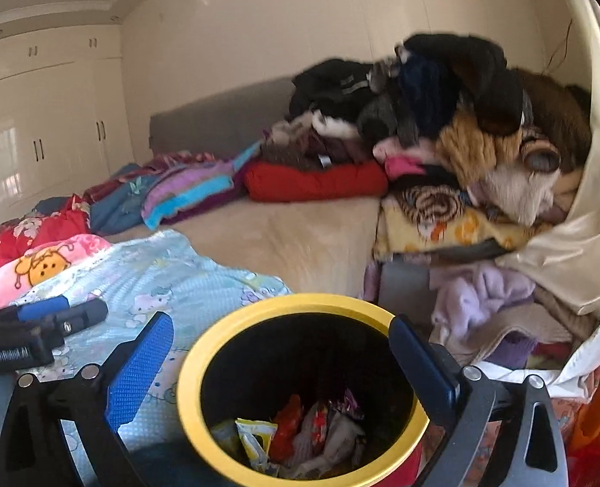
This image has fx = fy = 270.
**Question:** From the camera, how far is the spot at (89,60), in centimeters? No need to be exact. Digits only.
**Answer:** 173

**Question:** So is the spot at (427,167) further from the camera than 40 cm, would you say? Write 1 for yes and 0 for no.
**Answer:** 1

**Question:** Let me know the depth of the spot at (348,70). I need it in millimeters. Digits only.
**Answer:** 1014

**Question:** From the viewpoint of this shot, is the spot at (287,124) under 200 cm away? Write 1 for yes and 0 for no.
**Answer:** 1

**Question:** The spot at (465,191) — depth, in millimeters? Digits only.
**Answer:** 721

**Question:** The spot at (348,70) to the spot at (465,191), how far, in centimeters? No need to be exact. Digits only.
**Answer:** 75

